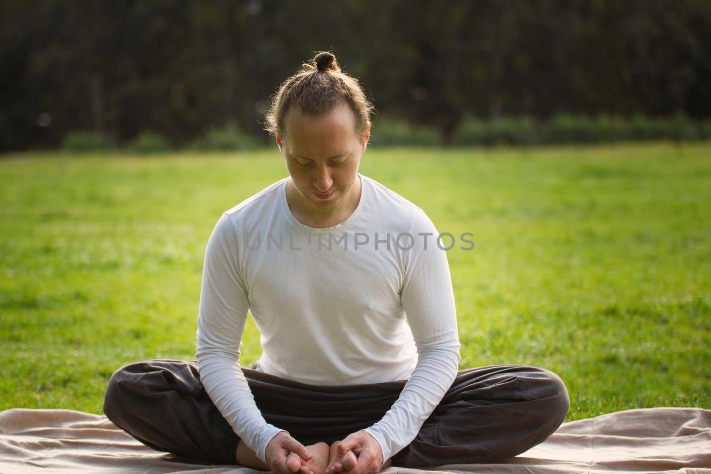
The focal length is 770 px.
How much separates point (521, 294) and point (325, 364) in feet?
14.0

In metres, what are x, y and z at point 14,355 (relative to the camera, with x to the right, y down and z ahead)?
(-2.41, 0.84, 5.42)

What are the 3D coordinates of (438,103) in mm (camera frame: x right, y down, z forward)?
(3491, -5606, 32224)

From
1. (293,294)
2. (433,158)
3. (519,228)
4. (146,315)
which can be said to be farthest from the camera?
(433,158)

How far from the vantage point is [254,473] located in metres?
3.17

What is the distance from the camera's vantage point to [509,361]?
17.1ft

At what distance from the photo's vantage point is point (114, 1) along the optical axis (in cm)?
3106

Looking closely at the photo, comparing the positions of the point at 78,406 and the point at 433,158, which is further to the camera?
the point at 433,158

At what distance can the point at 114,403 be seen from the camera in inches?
131

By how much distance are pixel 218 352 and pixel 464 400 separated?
3.50 feet

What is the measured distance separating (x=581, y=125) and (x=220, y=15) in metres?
15.6

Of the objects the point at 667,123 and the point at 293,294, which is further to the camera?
the point at 667,123

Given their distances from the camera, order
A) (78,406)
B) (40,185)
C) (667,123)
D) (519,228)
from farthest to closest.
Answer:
(667,123)
(40,185)
(519,228)
(78,406)

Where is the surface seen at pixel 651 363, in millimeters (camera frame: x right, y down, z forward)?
(1979, 844, 5108)

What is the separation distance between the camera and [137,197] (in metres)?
13.8

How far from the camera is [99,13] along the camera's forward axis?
3097 cm

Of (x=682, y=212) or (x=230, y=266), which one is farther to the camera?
(x=682, y=212)

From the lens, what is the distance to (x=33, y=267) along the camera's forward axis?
27.3 feet

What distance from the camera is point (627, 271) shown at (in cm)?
775

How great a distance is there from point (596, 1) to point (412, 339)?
28.6m

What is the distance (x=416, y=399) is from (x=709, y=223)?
855 centimetres

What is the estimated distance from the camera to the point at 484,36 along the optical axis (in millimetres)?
30413

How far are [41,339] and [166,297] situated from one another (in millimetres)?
1463
